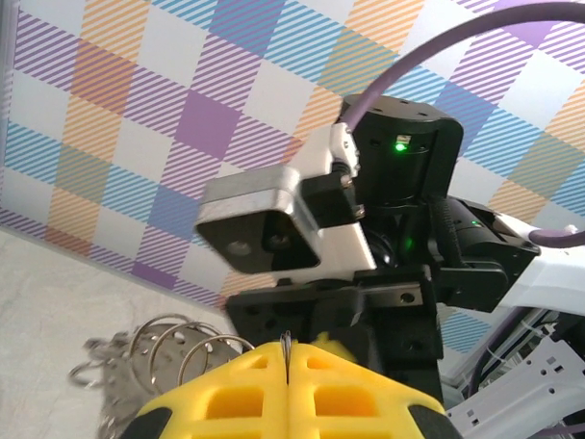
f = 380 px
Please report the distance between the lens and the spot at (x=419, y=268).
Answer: 171 millimeters.
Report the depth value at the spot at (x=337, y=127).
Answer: 158 millimeters.
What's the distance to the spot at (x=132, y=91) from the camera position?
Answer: 593 millimeters.
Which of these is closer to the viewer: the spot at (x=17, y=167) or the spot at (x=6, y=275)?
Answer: The spot at (x=6, y=275).
